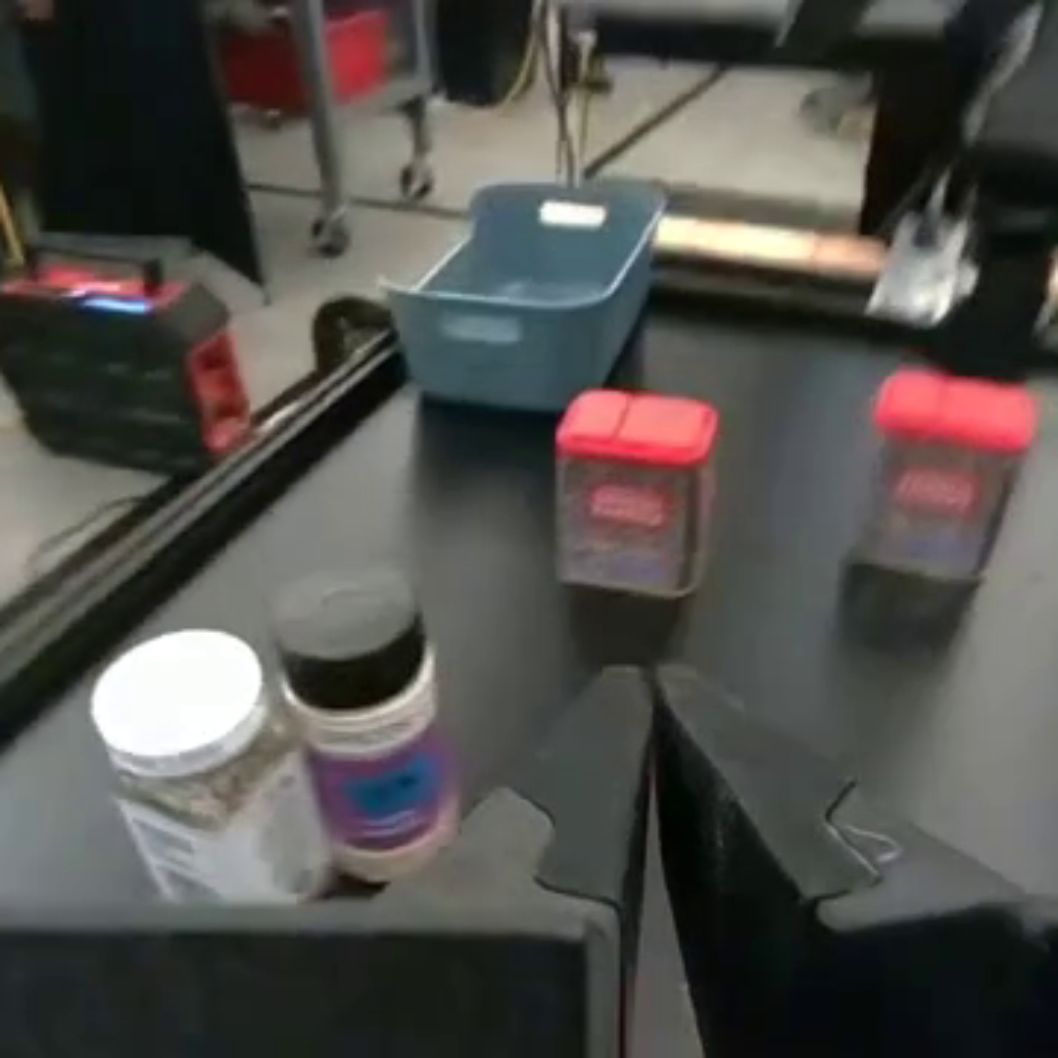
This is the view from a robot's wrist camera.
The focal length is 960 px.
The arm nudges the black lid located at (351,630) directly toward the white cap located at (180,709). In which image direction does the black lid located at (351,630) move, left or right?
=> Left.
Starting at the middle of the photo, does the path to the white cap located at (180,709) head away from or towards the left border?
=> Towards.
